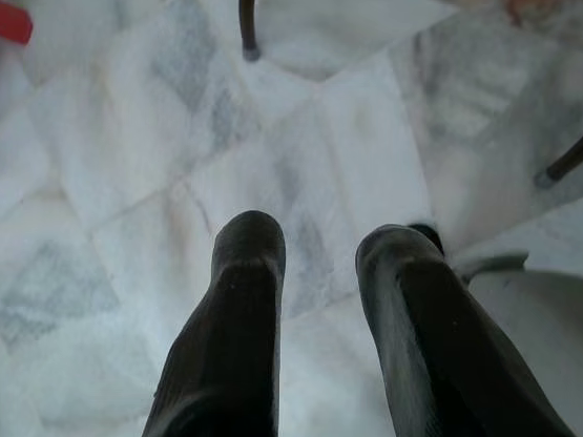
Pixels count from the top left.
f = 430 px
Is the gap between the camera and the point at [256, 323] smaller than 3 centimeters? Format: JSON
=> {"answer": false}
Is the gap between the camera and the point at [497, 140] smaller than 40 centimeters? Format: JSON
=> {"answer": false}
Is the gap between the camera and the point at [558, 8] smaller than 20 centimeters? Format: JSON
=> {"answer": false}
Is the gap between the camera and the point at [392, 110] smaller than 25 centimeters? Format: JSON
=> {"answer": false}
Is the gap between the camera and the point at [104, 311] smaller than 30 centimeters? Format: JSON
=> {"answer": false}
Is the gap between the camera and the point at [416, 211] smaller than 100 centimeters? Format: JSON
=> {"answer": true}
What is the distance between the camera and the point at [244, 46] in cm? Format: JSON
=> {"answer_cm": 62.7}
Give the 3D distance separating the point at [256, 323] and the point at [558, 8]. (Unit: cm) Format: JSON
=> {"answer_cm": 37.2}
